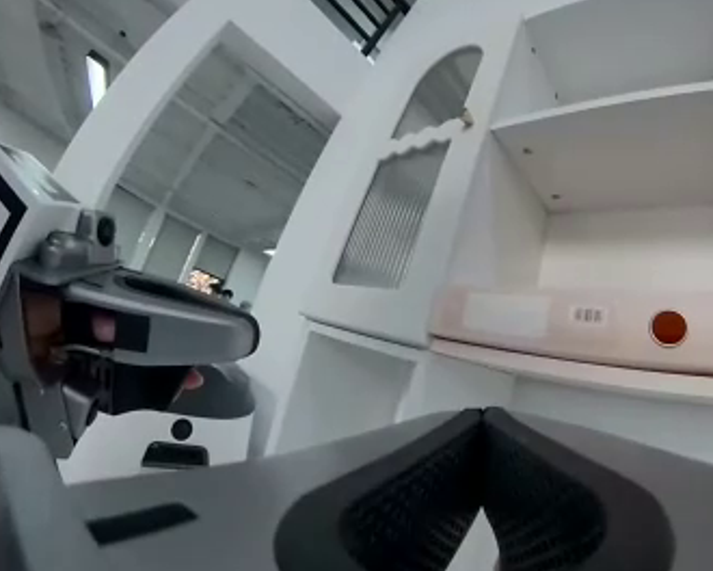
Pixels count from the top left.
the pink box at <627, 325> depth from viewpoint (inches): 7
the surface at <193, 299> depth from viewpoint (inches): 8
the surface at <660, 122> depth from viewpoint (inches): 9
the surface at <437, 52> depth from viewpoint (inches): 24
